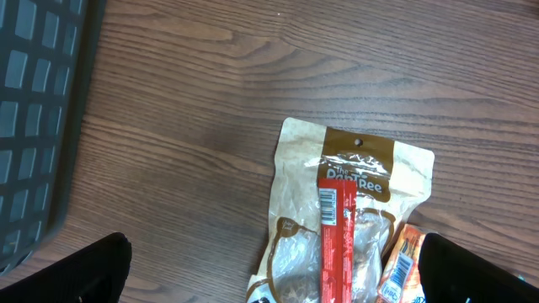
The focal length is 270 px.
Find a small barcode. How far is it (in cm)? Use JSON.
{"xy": [328, 193], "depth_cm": 24.9}
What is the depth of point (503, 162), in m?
0.270
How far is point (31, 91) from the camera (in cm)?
20.9
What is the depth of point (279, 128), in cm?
28.2
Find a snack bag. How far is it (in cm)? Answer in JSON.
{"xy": [321, 152], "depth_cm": 26.5}
